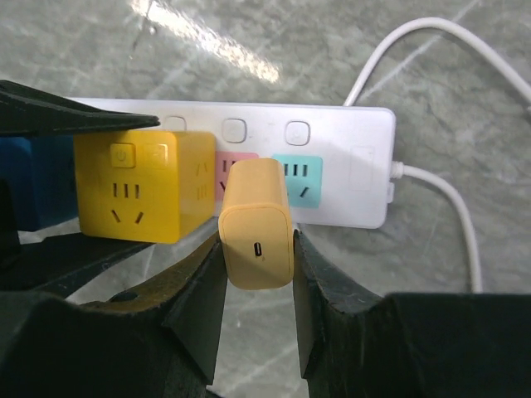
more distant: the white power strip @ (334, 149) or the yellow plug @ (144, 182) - the white power strip
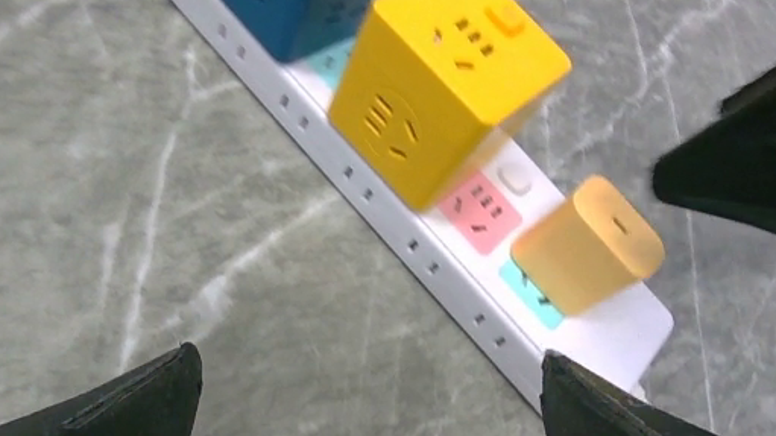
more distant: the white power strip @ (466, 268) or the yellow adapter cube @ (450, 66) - the white power strip
